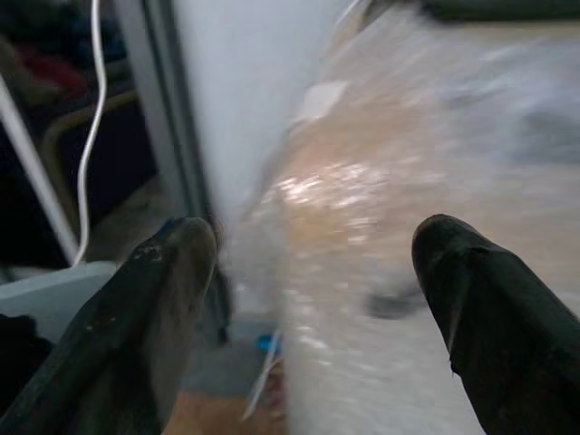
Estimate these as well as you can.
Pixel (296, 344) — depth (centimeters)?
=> 25.2 centimeters, roughly.
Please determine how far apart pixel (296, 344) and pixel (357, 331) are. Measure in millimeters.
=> They're about 51 millimeters apart.
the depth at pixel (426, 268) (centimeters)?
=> I'd estimate 9.4 centimeters.
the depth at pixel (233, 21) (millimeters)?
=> Roughly 660 millimeters.
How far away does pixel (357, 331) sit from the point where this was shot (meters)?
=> That's 0.221 meters.
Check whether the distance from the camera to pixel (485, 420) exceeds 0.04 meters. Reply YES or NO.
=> YES
